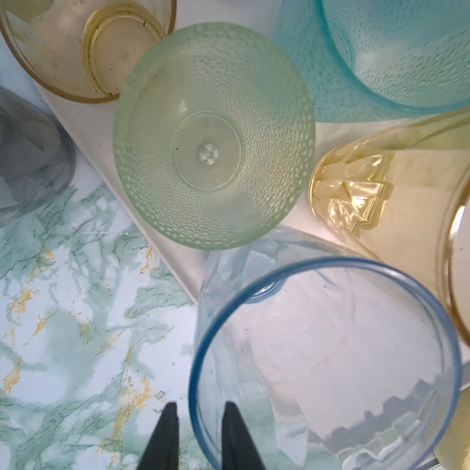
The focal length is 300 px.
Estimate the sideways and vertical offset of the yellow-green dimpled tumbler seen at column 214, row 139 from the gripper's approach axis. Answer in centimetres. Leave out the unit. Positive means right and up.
[0.7, 7.1]
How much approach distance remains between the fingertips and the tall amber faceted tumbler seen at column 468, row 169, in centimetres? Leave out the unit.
1.5
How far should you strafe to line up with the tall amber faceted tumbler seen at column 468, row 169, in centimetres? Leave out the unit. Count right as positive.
7.1
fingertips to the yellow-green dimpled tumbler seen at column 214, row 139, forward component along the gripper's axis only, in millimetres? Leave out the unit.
56
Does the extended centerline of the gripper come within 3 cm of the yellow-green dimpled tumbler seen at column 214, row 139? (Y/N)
N
